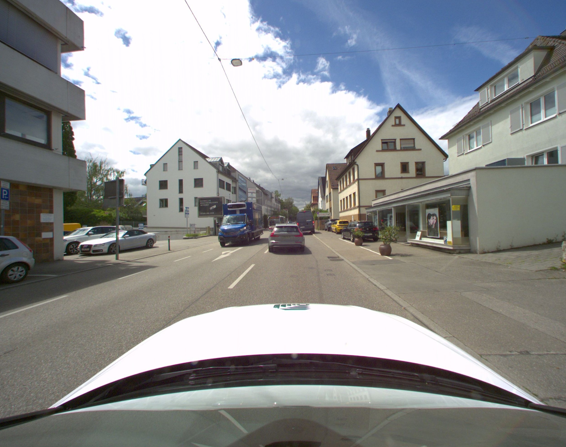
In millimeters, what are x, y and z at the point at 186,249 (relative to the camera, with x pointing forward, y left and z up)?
(14507, 6240, -1679)

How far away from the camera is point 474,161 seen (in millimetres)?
14818

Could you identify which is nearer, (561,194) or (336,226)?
(561,194)

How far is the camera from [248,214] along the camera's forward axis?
16.6 metres

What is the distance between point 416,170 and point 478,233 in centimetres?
1743

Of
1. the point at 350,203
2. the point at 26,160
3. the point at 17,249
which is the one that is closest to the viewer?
the point at 17,249

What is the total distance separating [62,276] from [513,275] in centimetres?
1309

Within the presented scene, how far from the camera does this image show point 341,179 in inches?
1226

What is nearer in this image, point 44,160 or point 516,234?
point 516,234

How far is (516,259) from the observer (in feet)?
20.9

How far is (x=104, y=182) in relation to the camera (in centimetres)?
1127

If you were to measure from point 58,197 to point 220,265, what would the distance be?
31.0ft

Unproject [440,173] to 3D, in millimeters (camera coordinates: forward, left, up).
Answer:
(22537, -16554, 5183)

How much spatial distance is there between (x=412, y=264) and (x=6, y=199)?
14111mm

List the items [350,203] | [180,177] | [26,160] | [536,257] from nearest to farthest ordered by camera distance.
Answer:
[536,257] → [26,160] → [350,203] → [180,177]

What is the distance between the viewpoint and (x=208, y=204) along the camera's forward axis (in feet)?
102

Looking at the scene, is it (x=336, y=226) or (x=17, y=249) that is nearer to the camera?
(x=17, y=249)

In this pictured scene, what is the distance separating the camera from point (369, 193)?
23.0m

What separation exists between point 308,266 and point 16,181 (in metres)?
12.3

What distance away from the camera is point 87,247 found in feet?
40.7

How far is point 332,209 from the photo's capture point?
130ft

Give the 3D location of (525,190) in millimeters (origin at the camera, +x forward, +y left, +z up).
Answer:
(7678, -8748, 1182)

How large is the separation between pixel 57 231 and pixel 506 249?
19035mm
